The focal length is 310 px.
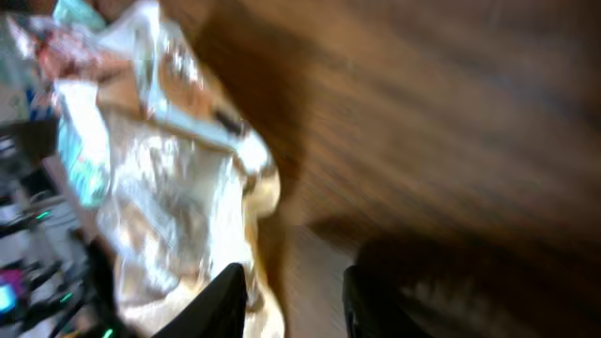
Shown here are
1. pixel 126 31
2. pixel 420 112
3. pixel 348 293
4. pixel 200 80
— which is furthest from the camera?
pixel 126 31

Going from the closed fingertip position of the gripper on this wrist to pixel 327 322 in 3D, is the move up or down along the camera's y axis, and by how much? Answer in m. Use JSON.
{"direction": "down", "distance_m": 0.023}

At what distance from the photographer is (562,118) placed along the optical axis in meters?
0.051

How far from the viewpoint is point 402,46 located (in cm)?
6.6

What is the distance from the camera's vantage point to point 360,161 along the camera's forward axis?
82 millimetres

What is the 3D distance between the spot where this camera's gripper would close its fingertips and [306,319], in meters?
0.037

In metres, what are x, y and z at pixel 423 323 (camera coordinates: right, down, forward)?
(0.035, 0.043, 0.083)

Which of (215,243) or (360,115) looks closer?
(360,115)

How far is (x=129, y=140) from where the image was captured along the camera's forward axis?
0.453 ft

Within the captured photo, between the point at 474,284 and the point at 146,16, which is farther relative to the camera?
the point at 146,16

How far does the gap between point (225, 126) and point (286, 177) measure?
2.8cm

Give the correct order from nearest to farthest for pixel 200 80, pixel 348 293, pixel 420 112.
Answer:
pixel 420 112 → pixel 348 293 → pixel 200 80

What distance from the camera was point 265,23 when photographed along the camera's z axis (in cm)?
9.1

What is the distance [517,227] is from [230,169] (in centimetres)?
8.4

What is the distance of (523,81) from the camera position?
0.053 metres

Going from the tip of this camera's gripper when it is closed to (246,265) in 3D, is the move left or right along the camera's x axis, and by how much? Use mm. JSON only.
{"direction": "left", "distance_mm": 19}

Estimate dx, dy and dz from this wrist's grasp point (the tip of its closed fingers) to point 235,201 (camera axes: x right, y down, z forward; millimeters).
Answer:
(-23, -22, 17)

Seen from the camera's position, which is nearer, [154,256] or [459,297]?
[459,297]

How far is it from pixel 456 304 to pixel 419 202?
0.027 metres

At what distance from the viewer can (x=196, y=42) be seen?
118 millimetres

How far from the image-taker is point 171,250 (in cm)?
13.8

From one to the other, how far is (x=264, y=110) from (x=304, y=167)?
24 mm

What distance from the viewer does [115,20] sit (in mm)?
159

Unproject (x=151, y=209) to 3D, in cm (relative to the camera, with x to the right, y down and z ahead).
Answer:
(-6.7, 1.9, 13.9)

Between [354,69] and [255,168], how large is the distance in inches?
1.85

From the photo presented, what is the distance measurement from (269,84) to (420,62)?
0.159 ft

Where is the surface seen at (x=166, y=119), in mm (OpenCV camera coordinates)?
(-52, -19, 120)
